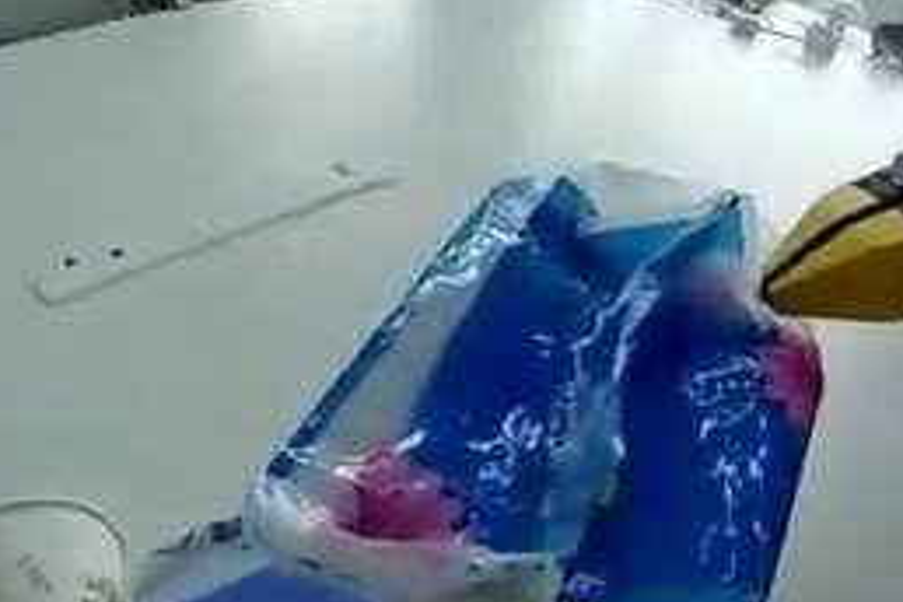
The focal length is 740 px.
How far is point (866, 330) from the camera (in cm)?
50.8
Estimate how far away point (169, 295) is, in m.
0.407
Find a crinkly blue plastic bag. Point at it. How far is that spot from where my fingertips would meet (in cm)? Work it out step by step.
Where the fingertips would meet: pixel (528, 574), depth ≈ 12.4 cm
Crinkly blue plastic bag: pixel (579, 411), depth ≈ 14.4 cm
Ahead = object depth - fingertip depth = 14.4 - 12.4 = 2.0 cm
Right of the fingertips ≈ 1.0 cm
Down from the fingertips ≈ -2.7 cm
Distance = sqrt(ahead^2 + right^2 + down^2) = sqrt(2.0^2 + 1.0^2 + (-2.7)^2) = 3.5 cm
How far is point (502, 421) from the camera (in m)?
0.144
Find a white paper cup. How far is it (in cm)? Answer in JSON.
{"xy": [36, 568], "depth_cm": 17.1}
